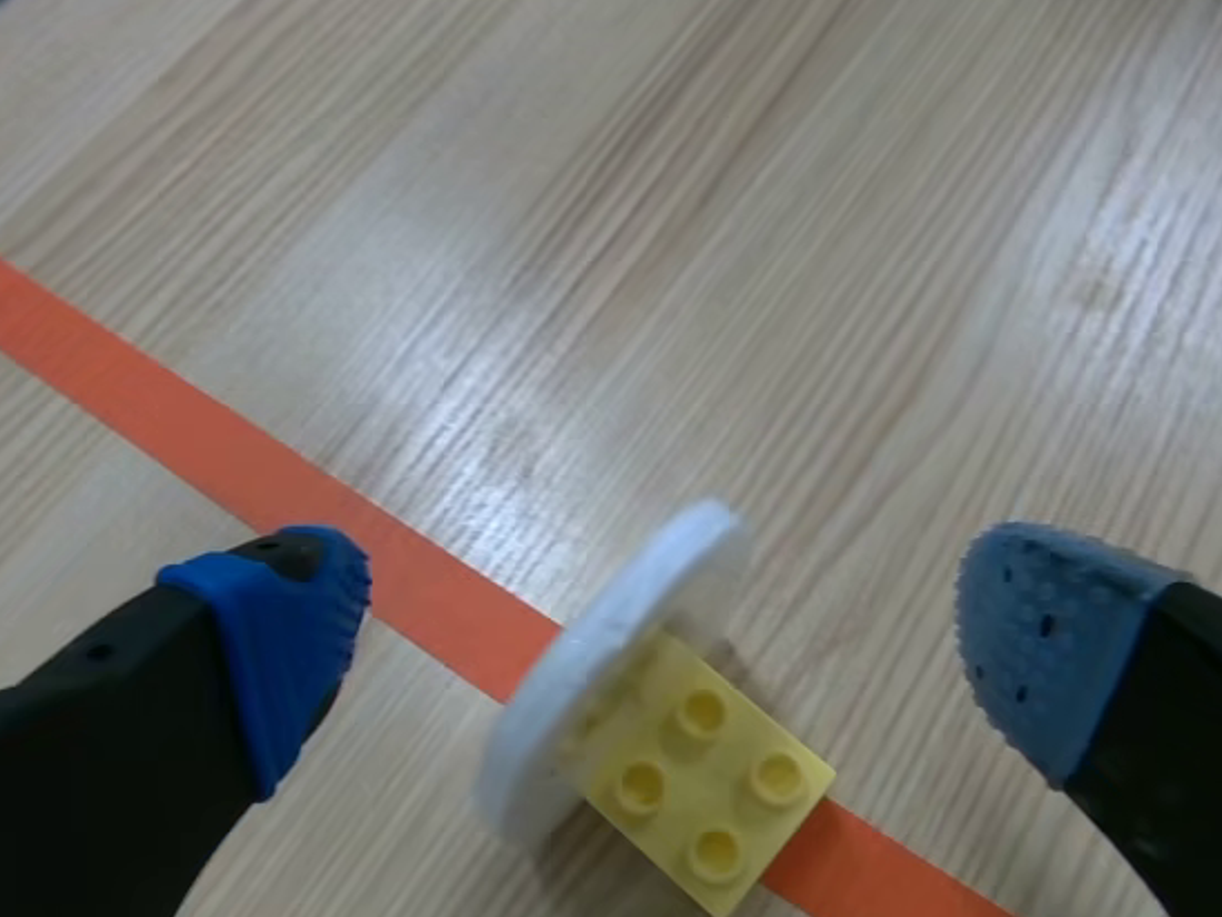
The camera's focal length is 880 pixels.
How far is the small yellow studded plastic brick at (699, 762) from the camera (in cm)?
16.1
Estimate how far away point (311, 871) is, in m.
0.18
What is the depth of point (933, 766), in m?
0.17
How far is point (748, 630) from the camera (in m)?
0.19
